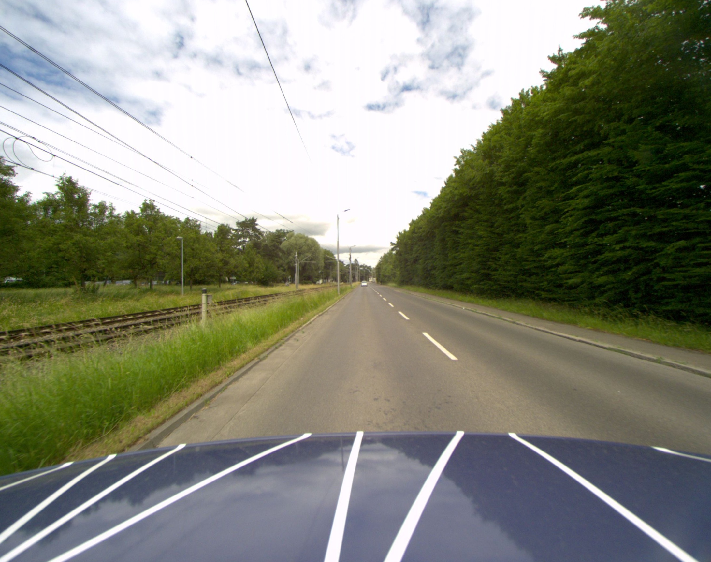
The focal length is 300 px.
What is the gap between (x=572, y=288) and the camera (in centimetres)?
1405

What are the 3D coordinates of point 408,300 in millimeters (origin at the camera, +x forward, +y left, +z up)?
(24131, -4322, -1571)

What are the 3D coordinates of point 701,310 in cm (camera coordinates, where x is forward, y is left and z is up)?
(810, -969, -82)

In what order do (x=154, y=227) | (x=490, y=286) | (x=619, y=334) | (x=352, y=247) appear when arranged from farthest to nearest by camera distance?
(x=352, y=247)
(x=154, y=227)
(x=490, y=286)
(x=619, y=334)

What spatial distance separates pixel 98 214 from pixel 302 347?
87.3 feet

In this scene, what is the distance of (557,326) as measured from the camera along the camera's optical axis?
10.5 metres

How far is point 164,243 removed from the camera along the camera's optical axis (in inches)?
1190

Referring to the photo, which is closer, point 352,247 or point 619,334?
point 619,334

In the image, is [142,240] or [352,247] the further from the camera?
[352,247]

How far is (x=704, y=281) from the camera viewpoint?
7.51 metres

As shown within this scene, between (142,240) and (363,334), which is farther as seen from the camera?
(142,240)

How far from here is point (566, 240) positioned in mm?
12696

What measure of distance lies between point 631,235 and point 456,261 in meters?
17.6

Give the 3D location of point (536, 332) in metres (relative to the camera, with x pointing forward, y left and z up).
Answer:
(9.32, -5.79, -1.63)

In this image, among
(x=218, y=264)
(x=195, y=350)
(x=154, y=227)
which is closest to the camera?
(x=195, y=350)

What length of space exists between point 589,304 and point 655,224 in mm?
3922

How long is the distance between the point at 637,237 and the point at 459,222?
61.1 feet

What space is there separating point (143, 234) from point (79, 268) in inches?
347

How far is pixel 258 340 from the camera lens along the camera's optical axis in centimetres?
768

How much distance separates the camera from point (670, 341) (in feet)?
24.0

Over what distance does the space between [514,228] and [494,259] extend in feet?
8.87

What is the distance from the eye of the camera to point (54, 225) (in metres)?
18.7

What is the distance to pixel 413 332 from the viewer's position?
9141 mm
